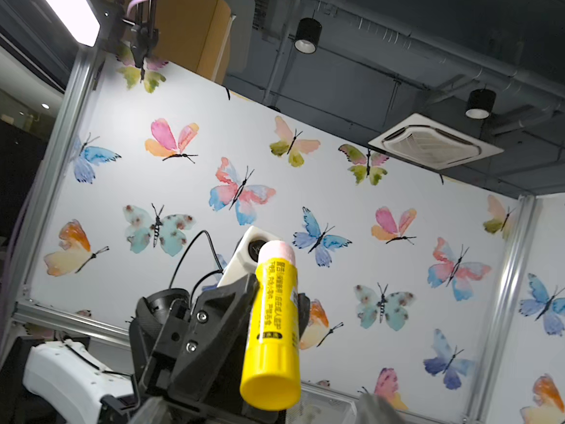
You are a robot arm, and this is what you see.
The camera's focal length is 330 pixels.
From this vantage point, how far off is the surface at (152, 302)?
30.2cm
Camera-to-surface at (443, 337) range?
80.4cm
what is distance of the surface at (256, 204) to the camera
75.1cm
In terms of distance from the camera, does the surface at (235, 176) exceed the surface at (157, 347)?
yes
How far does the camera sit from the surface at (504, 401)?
74.4cm
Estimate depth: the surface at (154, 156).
68.9cm
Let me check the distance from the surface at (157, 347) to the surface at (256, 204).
56.5cm
